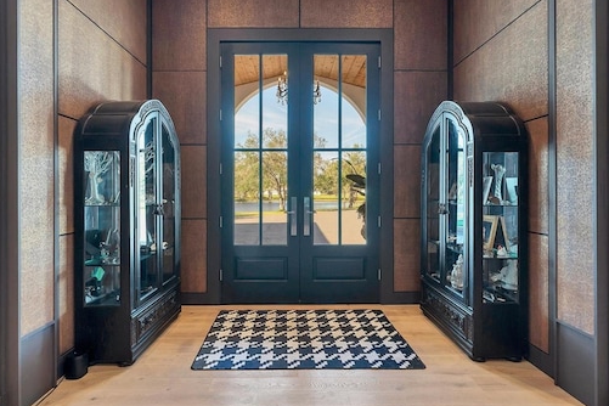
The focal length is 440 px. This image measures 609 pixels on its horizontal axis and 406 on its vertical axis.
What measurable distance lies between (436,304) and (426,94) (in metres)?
2.35

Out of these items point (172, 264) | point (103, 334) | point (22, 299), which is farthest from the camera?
point (172, 264)

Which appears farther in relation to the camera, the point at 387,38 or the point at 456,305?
the point at 387,38

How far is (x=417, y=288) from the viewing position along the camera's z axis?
507 cm

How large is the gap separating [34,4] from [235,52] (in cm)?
247

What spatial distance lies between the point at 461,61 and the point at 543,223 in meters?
2.27

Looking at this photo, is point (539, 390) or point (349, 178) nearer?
point (539, 390)

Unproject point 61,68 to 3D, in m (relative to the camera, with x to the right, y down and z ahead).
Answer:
(-1.71, -0.95, 3.06)

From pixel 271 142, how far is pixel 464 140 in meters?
2.19

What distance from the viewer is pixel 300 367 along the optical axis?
3.25m

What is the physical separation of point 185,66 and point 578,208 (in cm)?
406

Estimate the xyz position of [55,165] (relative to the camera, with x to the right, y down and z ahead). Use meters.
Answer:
(-1.71, -0.26, 2.99)

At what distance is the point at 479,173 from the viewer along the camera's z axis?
3.44 metres

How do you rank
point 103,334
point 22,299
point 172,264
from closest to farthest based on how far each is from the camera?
point 22,299
point 103,334
point 172,264

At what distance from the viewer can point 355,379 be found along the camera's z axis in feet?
10.1

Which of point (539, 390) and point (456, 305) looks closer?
point (539, 390)

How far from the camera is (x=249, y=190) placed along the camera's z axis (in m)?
5.02

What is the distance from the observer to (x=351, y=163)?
506cm

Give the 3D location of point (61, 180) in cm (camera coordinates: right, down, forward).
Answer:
(-171, -16, 307)

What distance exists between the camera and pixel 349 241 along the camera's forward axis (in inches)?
200

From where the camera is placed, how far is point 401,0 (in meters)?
4.96

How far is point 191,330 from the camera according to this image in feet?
13.6

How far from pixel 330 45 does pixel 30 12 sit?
3103 millimetres
